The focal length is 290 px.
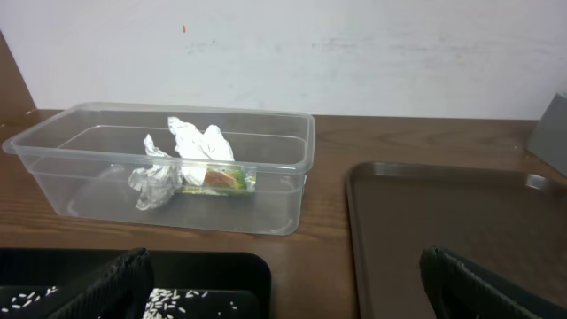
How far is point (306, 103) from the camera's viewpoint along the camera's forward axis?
0.606 m

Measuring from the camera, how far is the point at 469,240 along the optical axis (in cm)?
32.0

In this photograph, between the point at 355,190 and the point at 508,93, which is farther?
the point at 508,93

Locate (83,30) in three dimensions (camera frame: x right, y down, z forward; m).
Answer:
(-0.381, -0.244, 0.536)

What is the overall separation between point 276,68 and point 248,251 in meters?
0.382

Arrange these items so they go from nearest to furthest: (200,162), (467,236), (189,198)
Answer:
(200,162) → (189,198) → (467,236)

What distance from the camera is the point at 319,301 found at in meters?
0.259

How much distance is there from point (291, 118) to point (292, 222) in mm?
133

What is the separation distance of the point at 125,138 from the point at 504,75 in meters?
0.700

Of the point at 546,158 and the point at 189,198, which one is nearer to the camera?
the point at 189,198

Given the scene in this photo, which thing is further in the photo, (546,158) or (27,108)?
(27,108)

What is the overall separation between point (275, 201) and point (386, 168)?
21.2cm

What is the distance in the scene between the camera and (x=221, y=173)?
277mm

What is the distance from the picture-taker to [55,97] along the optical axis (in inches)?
23.89

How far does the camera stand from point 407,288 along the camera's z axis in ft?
0.884

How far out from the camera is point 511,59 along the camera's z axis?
1.815ft

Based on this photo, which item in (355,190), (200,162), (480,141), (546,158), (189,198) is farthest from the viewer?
(480,141)

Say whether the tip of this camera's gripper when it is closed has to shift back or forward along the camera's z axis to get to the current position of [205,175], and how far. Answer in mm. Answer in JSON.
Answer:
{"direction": "forward", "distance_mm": 185}

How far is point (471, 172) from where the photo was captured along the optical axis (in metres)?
0.427

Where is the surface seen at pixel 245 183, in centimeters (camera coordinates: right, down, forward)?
(-3.9, 2.3, 28.3)

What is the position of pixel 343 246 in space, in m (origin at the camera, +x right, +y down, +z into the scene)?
(0.063, 0.095, 0.314)

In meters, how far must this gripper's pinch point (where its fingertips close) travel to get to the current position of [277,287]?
0.195

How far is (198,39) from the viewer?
541 mm

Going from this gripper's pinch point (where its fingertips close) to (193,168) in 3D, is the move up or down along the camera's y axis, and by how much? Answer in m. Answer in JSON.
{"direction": "up", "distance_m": 0.025}

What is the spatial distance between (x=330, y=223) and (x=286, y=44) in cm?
36.0

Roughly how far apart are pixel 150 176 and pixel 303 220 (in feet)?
0.583

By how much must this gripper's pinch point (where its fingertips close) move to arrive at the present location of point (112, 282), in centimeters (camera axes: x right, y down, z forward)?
(-4.6, 0.0, -1.8)
